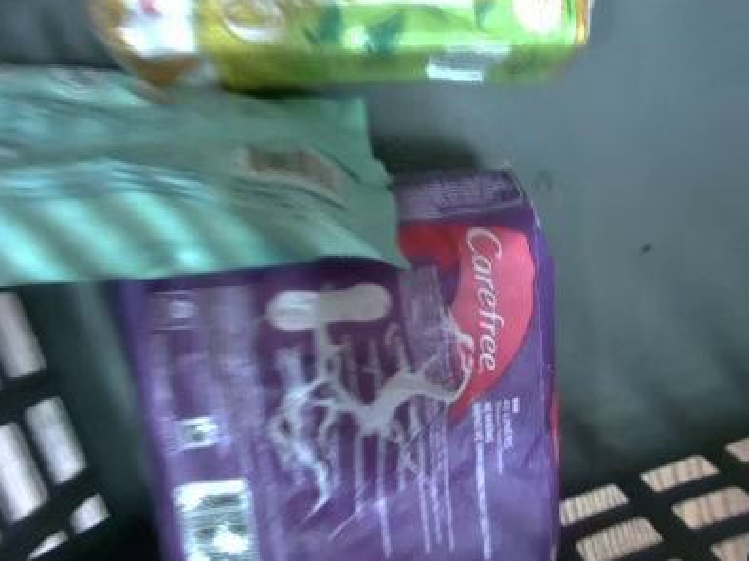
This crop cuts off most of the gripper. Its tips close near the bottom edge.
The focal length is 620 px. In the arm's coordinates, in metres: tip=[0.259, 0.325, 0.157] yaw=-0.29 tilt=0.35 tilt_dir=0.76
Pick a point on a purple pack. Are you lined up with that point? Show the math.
Purple pack: at (347, 378)
Going straight down, the gripper lands at: (392, 411)
Error right in the image ≈ -0.011 m
Error up in the image ≈ 0.010 m
Image right, in the arm's axes = (cos(yaw), sin(yaw)) = (cos(-0.29), sin(-0.29)) = (0.958, -0.286)
Image up, in the arm's axes = (-sin(yaw), cos(yaw)) = (0.286, 0.958)
Move = error right × image right + error up × image up = -0.011 × (0.958, -0.286) + 0.010 × (0.286, 0.958) = (-0.008, 0.013) m
Goal = tip + move = (0.259, 0.325) + (-0.008, 0.013) = (0.251, 0.338) m
Distance to move = √((-0.008)² + 0.013²) = 0.015 m
Lined up (within 0.02 m)? 0.015 < 0.02, so yes
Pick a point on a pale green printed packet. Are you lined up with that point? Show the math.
Pale green printed packet: at (35, 179)
Going straight down, the gripper lands at: (392, 411)
Error right in the image ≈ -0.079 m
Error up in the image ≈ 0.060 m
Image right, in the arm's axes = (cos(yaw), sin(yaw)) = (cos(-0.29), sin(-0.29)) = (0.958, -0.286)
Image up, in the arm's axes = (-sin(yaw), cos(yaw)) = (0.286, 0.958)
Move = error right × image right + error up × image up = -0.079 × (0.958, -0.286) + 0.060 × (0.286, 0.958) = (-0.059, 0.080) m
Goal = tip + move = (0.259, 0.325) + (-0.059, 0.080) = (0.200, 0.405) m
Distance to move = √((-0.059)² + 0.080²) = 0.099 m
Lined up (within 0.02 m)? 0.099 ≥ 0.02, so no
